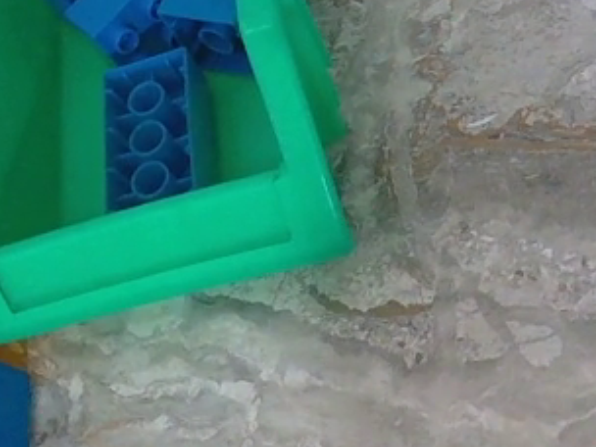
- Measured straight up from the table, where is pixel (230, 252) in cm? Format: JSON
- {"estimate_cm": 3.4}
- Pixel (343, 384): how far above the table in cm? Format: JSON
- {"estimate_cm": 0.0}
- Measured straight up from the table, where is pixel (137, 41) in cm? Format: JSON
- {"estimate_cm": 2.5}
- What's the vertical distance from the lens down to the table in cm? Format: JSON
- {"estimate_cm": 21.7}
